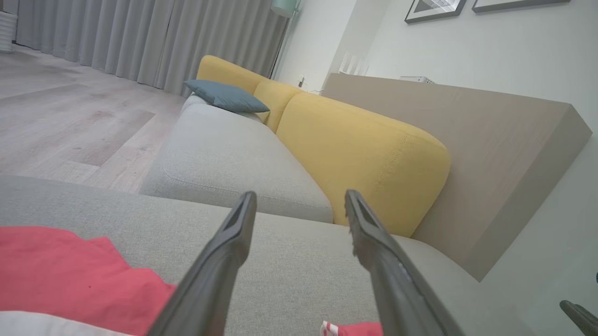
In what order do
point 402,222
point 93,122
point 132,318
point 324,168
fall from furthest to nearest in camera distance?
1. point 93,122
2. point 324,168
3. point 402,222
4. point 132,318

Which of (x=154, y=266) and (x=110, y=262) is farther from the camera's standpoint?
(x=154, y=266)

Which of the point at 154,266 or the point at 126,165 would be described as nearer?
the point at 154,266

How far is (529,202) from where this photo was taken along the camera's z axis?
719 mm

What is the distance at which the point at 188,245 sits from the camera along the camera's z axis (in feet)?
1.026

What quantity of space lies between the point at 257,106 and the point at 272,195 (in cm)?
123.8

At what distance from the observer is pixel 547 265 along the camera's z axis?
0.709 meters

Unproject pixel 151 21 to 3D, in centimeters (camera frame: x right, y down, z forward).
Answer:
(-187.1, -198.7, 278.6)

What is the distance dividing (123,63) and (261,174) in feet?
11.078

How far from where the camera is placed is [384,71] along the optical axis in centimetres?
166.3

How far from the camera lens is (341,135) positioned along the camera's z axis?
3.034 ft

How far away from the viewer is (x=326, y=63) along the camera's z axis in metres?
1.904

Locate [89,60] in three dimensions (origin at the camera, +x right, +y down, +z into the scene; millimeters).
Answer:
(-2628, -1480, 2730)

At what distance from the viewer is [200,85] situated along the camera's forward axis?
1.629 m

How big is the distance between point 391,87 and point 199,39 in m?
2.985

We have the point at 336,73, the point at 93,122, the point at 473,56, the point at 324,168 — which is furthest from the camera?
the point at 336,73

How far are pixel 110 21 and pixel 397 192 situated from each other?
3788 mm

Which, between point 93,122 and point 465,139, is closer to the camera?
point 465,139

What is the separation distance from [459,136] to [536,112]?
224mm

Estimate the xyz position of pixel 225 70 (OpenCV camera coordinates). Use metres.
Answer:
(-0.833, -1.221, 2.565)

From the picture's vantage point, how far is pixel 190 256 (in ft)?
0.973

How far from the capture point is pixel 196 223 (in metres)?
0.369

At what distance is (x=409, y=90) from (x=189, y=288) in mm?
1243
